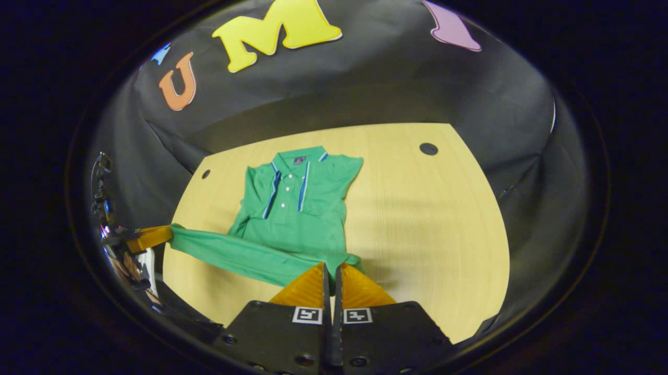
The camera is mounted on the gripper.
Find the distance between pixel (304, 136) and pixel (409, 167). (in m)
0.372

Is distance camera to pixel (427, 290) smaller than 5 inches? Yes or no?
no

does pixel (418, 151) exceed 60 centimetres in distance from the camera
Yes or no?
no

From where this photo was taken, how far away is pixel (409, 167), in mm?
381

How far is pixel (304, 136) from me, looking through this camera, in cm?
55.1

